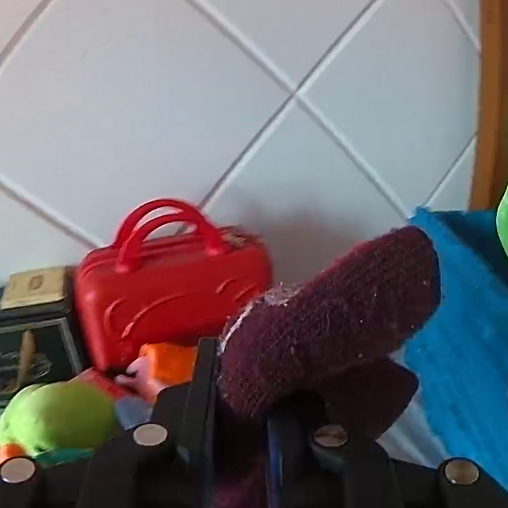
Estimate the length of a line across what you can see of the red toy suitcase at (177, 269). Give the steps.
True size ≈ 27.8 cm
Edges: (76, 307), (259, 240)
Size in the image = √((259 − 76)² + (307 − 240)²) = 195 px
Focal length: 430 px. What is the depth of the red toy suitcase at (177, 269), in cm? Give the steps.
Depth = focal length × true size / size in the image = 430 × 27.8 / 195 = 61.3 cm
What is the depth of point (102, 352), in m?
0.578
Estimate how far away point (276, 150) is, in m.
0.722
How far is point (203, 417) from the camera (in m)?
0.086
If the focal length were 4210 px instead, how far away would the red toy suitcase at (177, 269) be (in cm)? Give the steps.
Depth = focal length × true size / size in the image = 4210 × 27.8 / 195 = 600.2 cm
